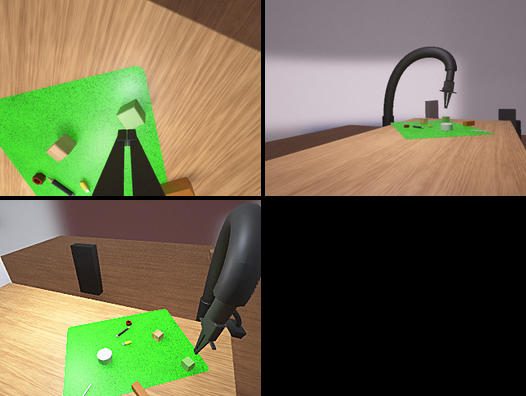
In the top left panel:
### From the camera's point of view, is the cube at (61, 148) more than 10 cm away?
yes

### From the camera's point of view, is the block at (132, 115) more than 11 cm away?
yes

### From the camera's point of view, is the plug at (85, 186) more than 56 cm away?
no

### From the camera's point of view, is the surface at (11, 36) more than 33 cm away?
no

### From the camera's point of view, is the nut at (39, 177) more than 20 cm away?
yes

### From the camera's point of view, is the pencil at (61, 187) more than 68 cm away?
no

